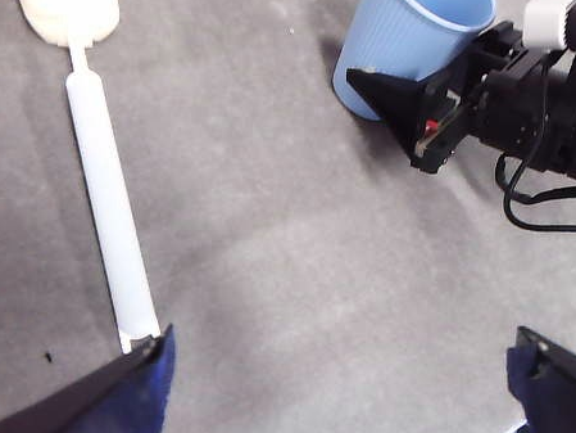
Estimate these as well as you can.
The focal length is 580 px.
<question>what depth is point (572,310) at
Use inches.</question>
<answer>16.4 in</answer>
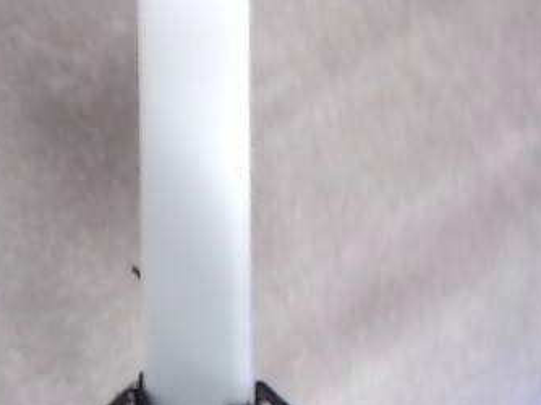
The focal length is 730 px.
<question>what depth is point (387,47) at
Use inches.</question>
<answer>12.3 in</answer>
